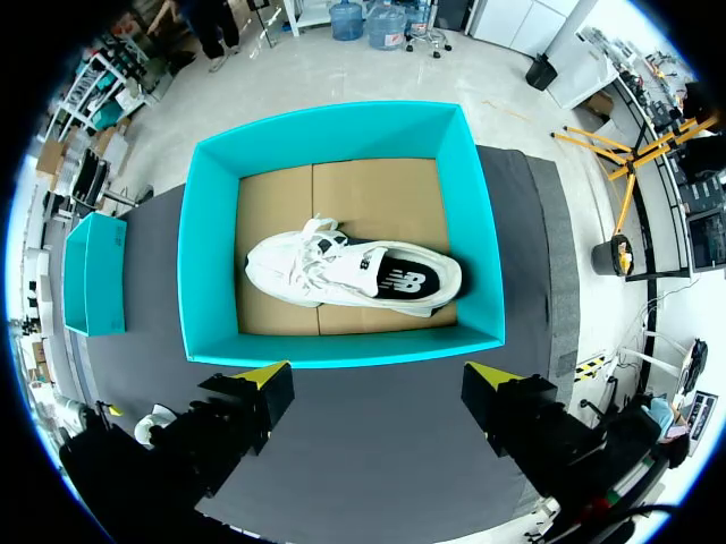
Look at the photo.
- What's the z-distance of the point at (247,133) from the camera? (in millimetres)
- The point at (247,133) sits about 239 millimetres away.
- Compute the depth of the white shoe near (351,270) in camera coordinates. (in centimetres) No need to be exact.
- 25 centimetres.
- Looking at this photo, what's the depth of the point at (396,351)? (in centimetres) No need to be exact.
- Estimated at 23 centimetres.
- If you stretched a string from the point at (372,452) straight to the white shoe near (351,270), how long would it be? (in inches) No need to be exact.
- Approximately 13 inches.
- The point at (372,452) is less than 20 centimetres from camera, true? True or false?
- false
